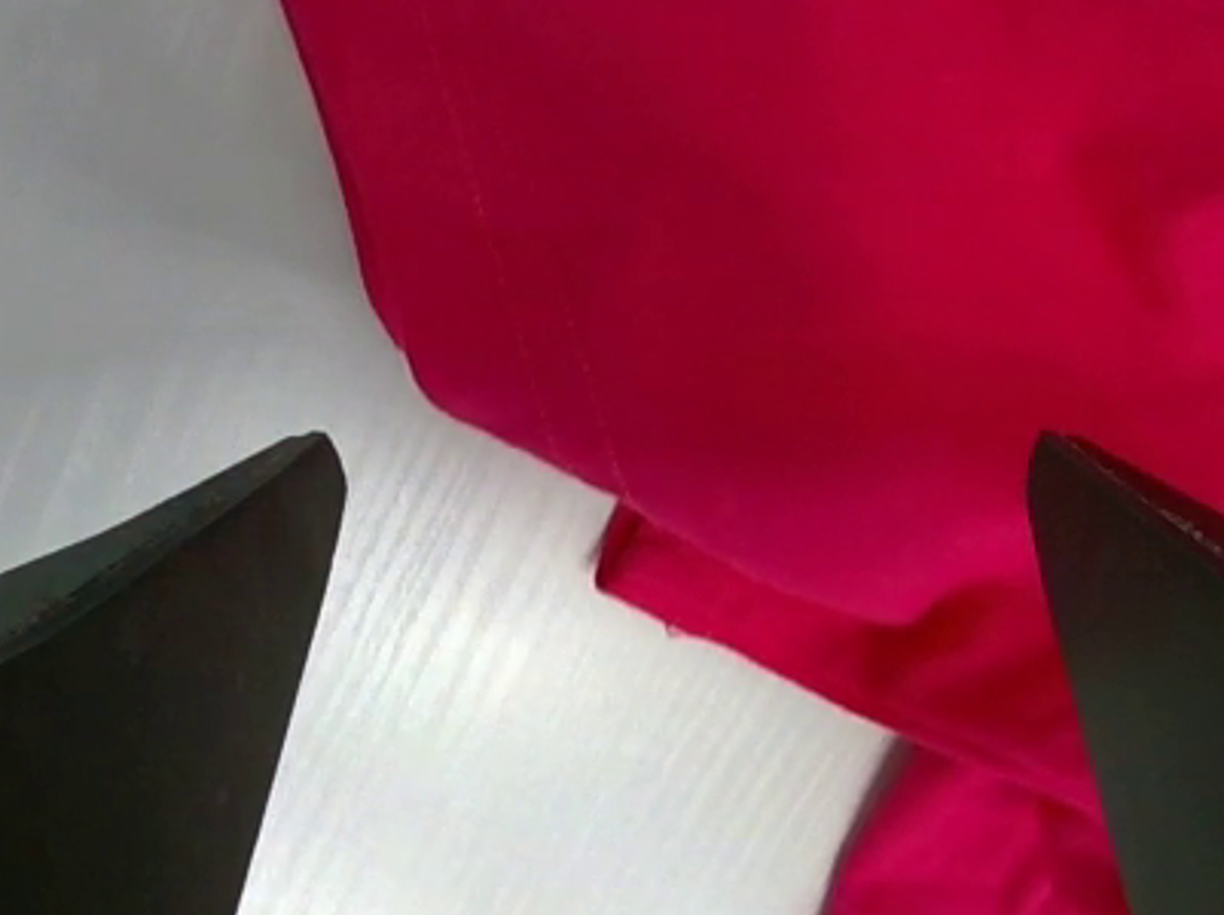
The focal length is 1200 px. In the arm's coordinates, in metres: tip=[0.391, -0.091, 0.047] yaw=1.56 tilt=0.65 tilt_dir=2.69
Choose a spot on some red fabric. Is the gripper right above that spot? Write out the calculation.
Red fabric: at (804, 147)
Where the gripper would land: (611, 368)
Offset right in the image ~ 0.032 m
Offset up in the image ~ 0.031 m
Image right, in the arm's axes = (cos(yaw), sin(yaw)) = (cos(1.56), sin(1.56)) = (0.011, 1.000)
Image up, in the arm's axes = (-sin(yaw), cos(yaw)) = (-1.000, 0.011)
Move = offset right * image right + offset up * image up = 0.032 * (0.011, 1.000) + 0.031 * (-1.000, 0.011) = (-0.031, 0.032) m
New position = tip + move = (0.391, -0.091) + (-0.031, 0.032) = (0.360, -0.059) m
Length of the move = sqrt((-0.031)**2 + 0.032**2) = 0.045 m
Lined up (within 0.02 m)? 0.045 >= 0.02, so no
